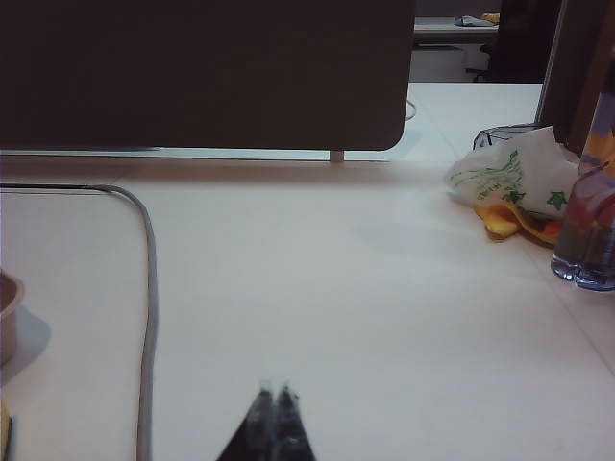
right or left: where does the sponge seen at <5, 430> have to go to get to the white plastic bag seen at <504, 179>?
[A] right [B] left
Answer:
A
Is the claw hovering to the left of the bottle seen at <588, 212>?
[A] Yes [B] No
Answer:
A
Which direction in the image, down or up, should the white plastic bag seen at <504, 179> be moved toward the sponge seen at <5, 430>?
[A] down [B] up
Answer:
A
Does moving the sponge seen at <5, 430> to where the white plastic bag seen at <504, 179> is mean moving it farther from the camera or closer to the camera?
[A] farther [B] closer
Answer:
A
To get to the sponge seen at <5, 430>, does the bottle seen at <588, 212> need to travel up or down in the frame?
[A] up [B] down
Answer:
B
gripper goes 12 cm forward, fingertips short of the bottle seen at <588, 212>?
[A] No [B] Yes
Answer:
B
